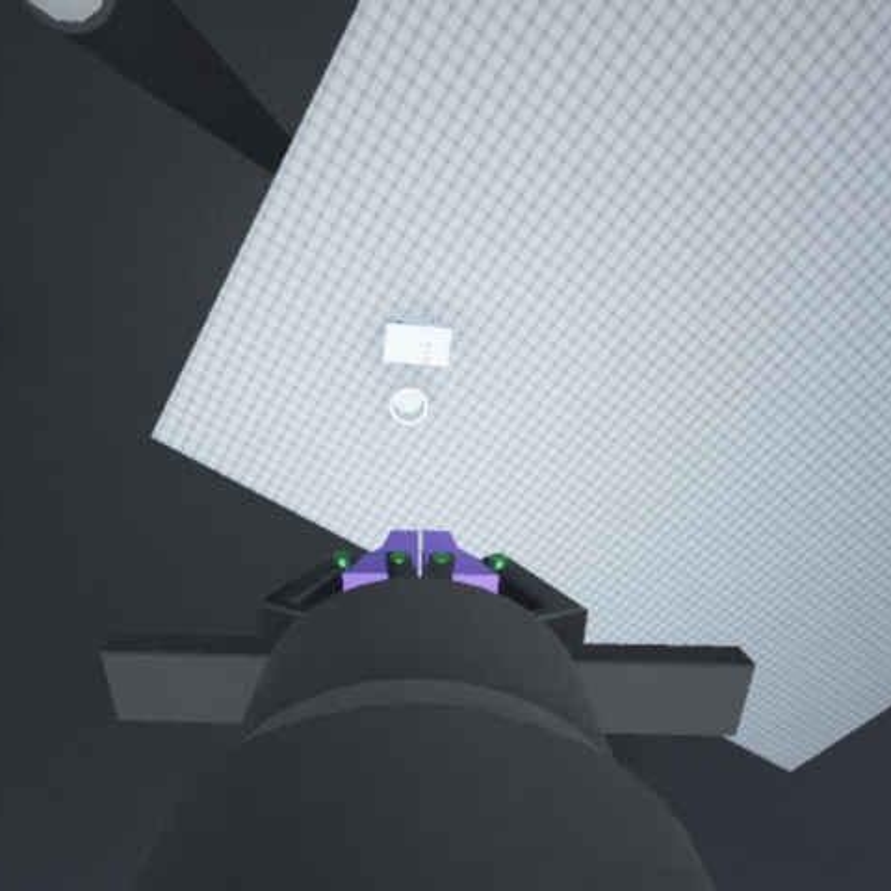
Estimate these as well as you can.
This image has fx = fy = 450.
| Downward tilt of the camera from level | 66 deg |
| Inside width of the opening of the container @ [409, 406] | 3.6 cm |
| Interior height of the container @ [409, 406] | 3.0 cm |
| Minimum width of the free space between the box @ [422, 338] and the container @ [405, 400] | 3.8 cm |
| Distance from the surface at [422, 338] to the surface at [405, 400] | 11.6 cm |
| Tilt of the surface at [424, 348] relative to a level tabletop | 0 deg |
